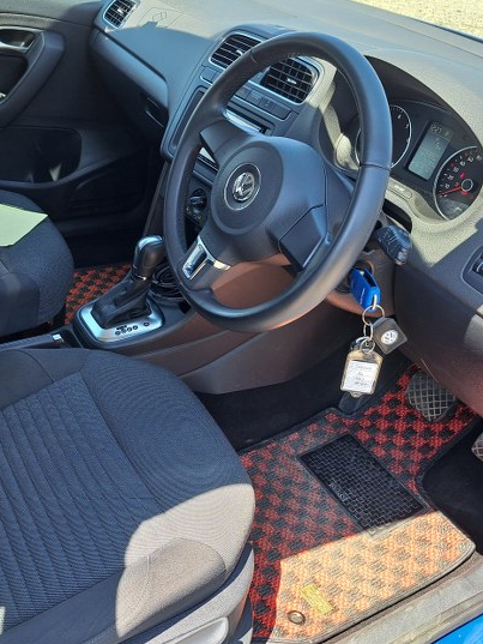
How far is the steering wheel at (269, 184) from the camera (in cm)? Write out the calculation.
Opposite edges: (277, 36), (277, 328)
Real size ≈ 36.7 cm
Size in pixels = 328 - 36 = 292 px
Focal length ≈ 660 px
Depth = focal length * real size / size in pixels = 660 * 36.7 / 292 = 83.0 cm
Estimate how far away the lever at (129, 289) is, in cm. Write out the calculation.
Opposite edges: (162, 239), (100, 327)
Real size ≈ 20.2 cm
Size in pixels = sqrt((162 - 100)^2 + (327 - 239)^2) = 108 px
Depth = focal length * real size / size in pixels = 660 * 20.2 / 108 = 123.4 cm
